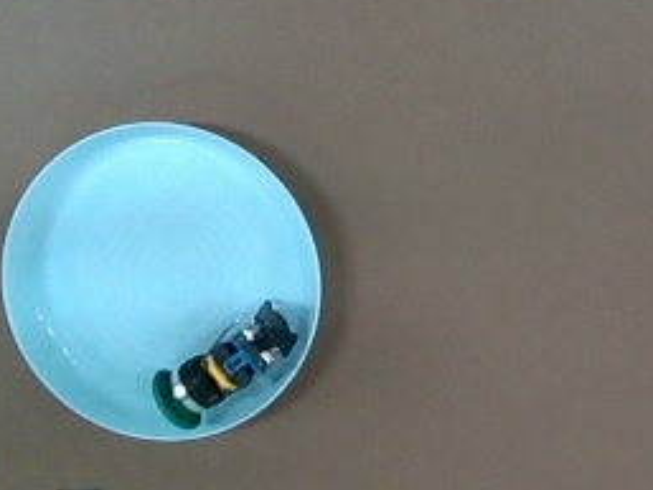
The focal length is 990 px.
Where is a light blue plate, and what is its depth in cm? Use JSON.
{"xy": [158, 232], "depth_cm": 57.1}
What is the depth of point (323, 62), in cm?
55.9
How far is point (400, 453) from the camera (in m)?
0.578
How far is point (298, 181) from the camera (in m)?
0.567
